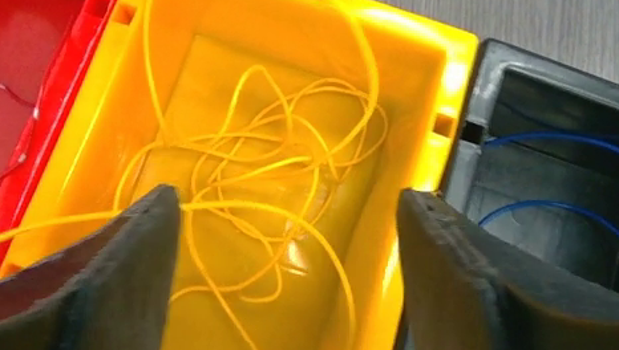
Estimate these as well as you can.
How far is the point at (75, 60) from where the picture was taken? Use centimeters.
18
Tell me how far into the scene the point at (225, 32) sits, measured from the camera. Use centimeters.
24
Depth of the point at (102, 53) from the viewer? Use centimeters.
18
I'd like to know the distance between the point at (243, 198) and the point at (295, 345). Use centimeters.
7
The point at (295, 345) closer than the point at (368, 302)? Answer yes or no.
no
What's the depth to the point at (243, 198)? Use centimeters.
26
